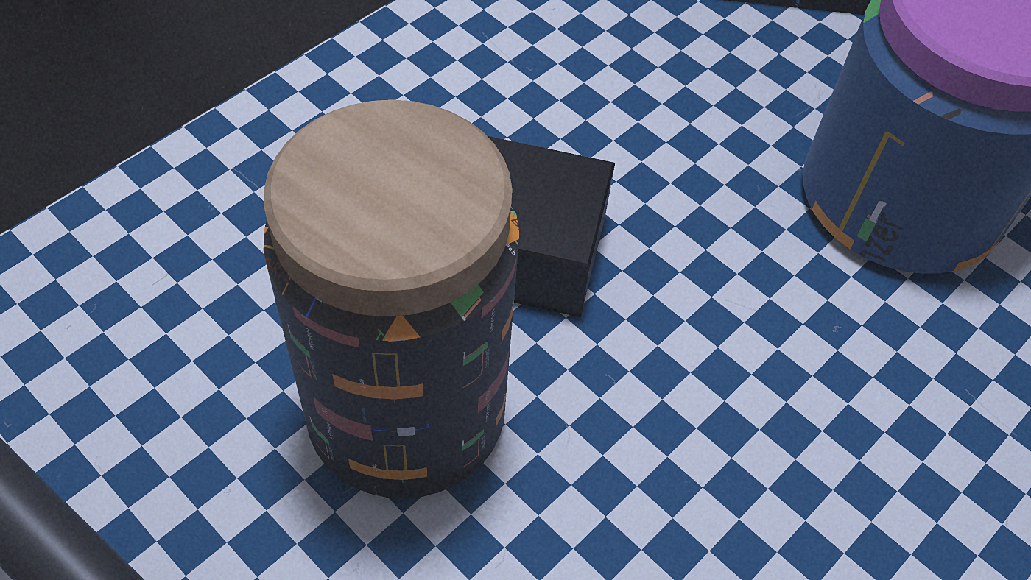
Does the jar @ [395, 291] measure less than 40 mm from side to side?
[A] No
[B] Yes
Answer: A
